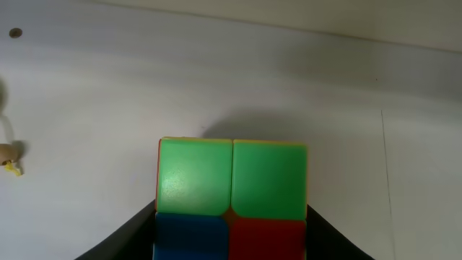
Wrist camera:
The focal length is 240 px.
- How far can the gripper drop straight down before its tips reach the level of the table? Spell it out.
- Five centimetres.
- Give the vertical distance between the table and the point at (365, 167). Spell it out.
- Zero centimetres.
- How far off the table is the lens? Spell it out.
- Fifteen centimetres.
